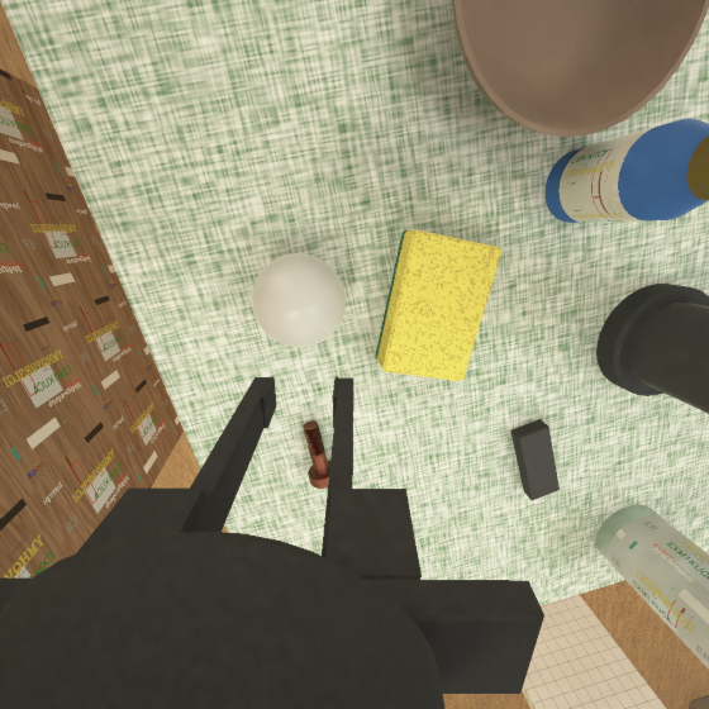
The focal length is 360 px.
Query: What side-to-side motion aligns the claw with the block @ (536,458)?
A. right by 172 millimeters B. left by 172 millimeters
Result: A
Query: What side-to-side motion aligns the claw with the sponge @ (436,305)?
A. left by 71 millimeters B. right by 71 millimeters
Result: B
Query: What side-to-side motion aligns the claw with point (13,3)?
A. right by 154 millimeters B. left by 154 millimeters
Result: B
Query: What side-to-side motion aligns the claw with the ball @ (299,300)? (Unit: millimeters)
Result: left by 12 millimeters
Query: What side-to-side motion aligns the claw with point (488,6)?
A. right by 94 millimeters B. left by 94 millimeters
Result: A
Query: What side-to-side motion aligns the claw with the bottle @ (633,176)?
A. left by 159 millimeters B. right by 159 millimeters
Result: B
